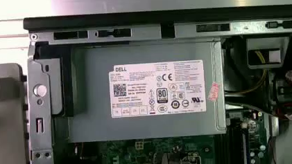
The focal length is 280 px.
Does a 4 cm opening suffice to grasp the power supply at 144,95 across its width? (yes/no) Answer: no
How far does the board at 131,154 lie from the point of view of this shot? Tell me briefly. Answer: 36.2 cm from the camera.
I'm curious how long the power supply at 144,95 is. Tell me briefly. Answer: 11.5 cm end to end.
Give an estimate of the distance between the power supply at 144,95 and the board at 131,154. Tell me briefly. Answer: About 17.0 cm.
